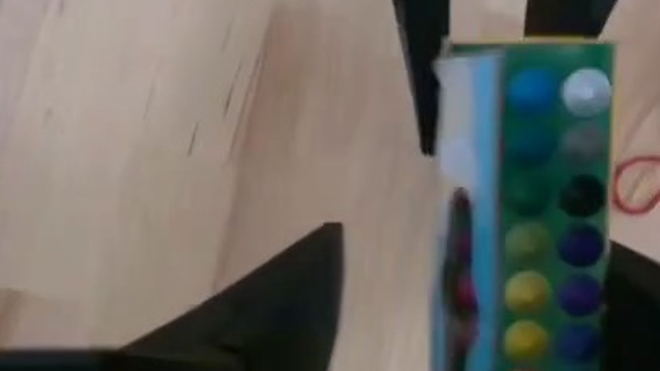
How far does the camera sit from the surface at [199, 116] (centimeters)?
The depth is 23.0 cm.
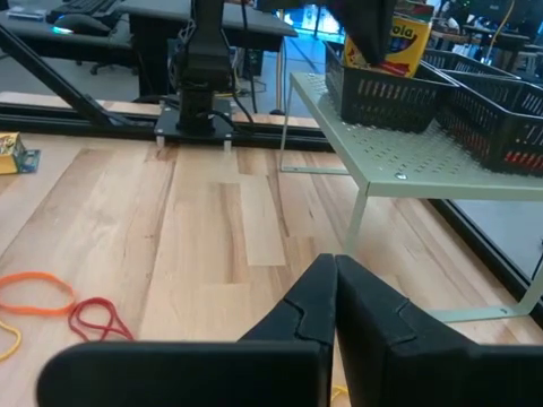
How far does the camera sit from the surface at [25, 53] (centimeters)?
The depth is 54.0 cm.
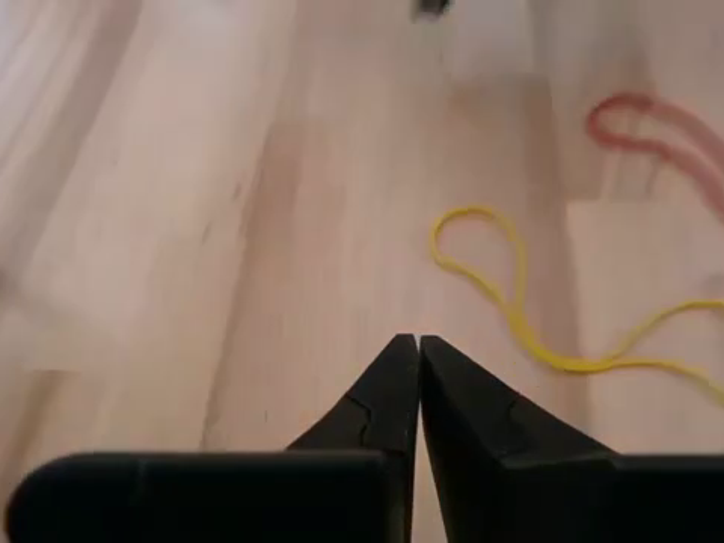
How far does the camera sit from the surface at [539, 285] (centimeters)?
The depth is 18.8 cm.
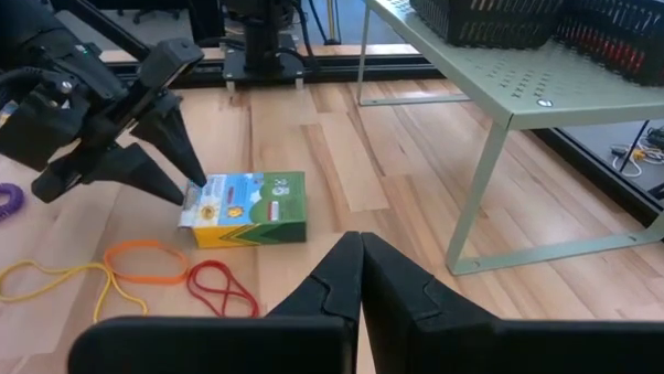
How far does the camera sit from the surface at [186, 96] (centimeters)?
The depth is 53.7 cm.
